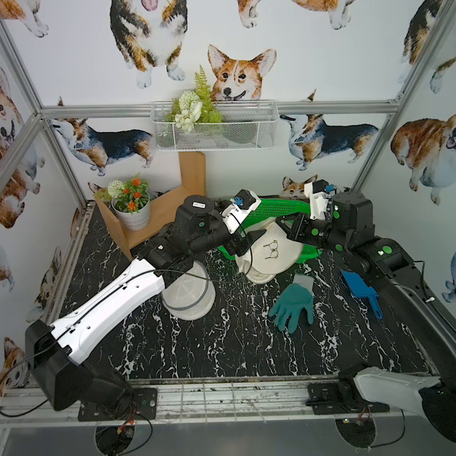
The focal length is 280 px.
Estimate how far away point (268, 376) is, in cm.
80.2
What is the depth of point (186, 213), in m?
0.497
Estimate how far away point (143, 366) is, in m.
0.816
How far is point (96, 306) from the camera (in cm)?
44.7
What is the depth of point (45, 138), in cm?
98.5
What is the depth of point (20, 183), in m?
0.846
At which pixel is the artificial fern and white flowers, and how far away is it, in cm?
(191, 108), 80.3 cm
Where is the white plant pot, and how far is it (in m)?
(138, 220), 0.991 m
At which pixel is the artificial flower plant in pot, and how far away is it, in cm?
(130, 199), 94.2 cm
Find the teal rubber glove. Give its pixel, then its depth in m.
(297, 296), 0.952 m
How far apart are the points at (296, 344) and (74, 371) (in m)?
0.659
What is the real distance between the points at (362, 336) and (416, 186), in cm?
51.0
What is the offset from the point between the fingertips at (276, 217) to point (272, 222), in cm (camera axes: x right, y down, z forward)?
-0.8, 1.1, 1.3
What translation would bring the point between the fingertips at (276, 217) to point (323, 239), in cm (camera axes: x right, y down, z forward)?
7.0, 4.8, -11.9
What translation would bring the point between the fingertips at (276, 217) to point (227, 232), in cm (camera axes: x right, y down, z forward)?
-13.4, 3.3, -12.0
